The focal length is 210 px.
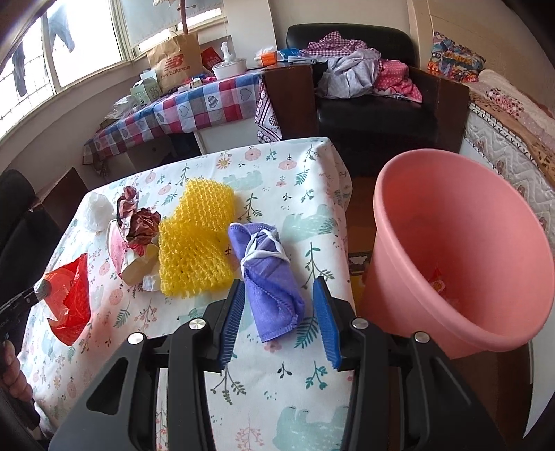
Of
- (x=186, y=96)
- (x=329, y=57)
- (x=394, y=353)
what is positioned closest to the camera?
(x=394, y=353)

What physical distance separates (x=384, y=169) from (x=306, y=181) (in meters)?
0.090

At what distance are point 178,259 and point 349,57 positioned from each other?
1155mm

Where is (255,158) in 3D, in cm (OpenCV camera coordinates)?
(-3.2, -9.8, 28.5)

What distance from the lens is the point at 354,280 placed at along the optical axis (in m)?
0.352

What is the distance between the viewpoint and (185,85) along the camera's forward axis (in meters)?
0.918

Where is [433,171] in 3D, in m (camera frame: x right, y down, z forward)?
(0.187, -0.069, 0.202)

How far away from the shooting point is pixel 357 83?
0.708 meters

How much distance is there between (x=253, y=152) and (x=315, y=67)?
90.7cm

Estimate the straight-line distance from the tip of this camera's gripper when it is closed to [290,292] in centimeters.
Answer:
0.9

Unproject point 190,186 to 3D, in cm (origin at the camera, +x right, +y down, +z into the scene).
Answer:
(-9.3, -4.6, 21.2)

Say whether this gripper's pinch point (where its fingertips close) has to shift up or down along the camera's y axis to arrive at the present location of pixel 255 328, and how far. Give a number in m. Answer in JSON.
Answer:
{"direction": "down", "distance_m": 0.035}

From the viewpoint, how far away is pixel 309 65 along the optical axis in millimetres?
622

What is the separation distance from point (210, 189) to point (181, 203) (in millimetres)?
40

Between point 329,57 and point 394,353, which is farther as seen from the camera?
point 329,57

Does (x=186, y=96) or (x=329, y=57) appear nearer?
(x=186, y=96)

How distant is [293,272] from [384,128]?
0.836 metres

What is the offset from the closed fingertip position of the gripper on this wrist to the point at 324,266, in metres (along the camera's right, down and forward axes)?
(0.033, -0.008, 0.028)

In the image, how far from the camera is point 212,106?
2.643 feet

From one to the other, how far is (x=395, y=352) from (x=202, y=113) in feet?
3.397

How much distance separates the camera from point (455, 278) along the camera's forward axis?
24.6 cm

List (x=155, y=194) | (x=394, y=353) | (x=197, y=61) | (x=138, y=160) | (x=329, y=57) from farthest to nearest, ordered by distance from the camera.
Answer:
1. (x=138, y=160)
2. (x=197, y=61)
3. (x=329, y=57)
4. (x=155, y=194)
5. (x=394, y=353)

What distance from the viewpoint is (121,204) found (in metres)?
0.178

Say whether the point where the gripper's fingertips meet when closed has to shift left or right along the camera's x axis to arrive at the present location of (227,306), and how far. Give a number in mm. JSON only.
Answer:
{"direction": "left", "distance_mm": 25}

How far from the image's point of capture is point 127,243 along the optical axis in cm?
16.3

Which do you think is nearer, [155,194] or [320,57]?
[155,194]

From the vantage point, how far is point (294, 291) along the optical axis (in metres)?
0.133
